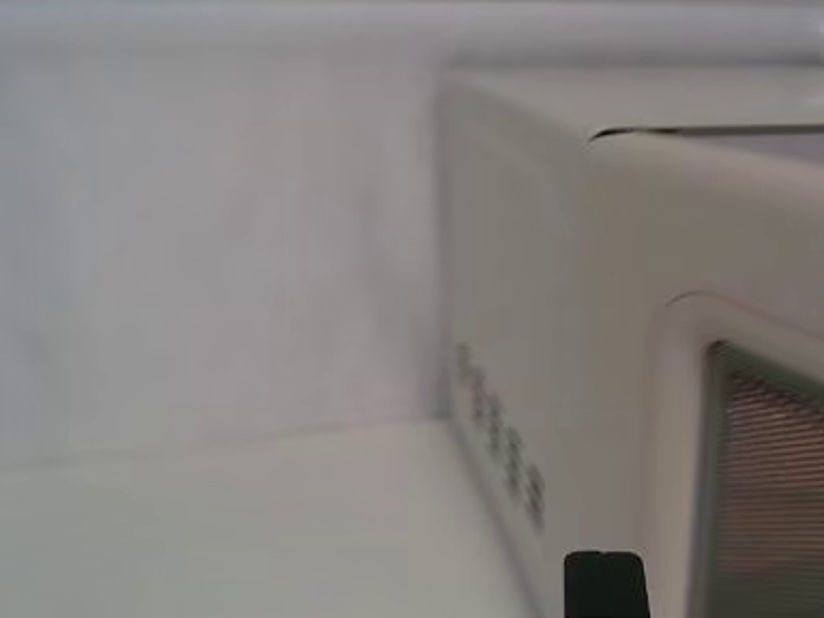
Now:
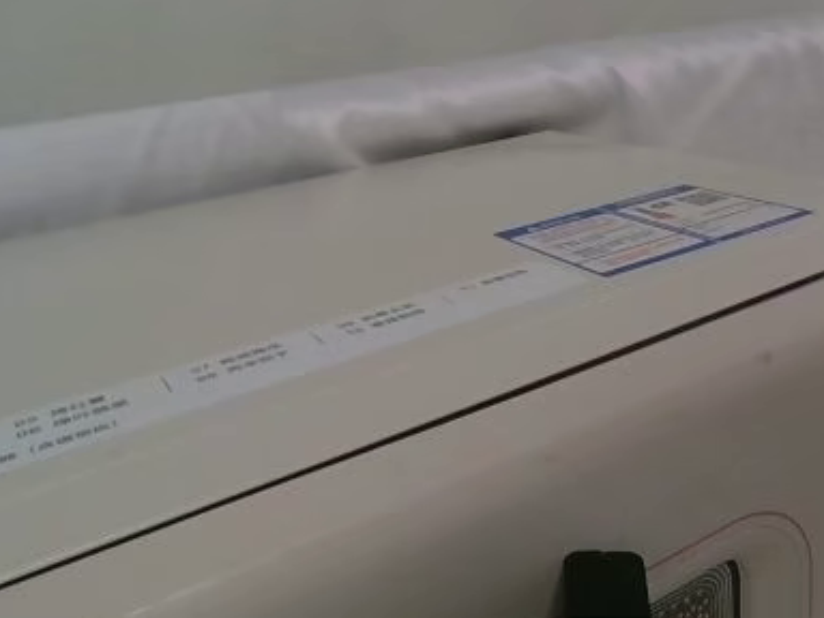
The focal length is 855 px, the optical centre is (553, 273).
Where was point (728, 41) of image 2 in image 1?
out of view
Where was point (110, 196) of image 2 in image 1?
[706, 55]
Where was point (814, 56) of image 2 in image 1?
out of view
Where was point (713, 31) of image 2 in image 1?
out of view
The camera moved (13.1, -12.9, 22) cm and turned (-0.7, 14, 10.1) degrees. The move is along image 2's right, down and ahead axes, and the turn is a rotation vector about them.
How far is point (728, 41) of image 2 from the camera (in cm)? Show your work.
Same point in image 1: out of view, so can't triangulate
Depth ≈ 58.6 cm
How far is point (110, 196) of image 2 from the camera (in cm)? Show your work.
Same point in image 1: (706, 55)
Lens distortion: small
Corrected for the turn = (706, 55) rotated by (0.7, -14, -10.1) degrees = (455, 41)
Shift in x = 455 − 110 = 345 px
Pixels from centre = 455 − 553 = -98 px
Depth = (focal length × move right − pixels from centre × move ahead) / shift = (855 × 13.1 − (-98) × 22) / 345 = (11200.5 − (-2156)) / 345 = 13356.5 / 345 = 38.7 cm
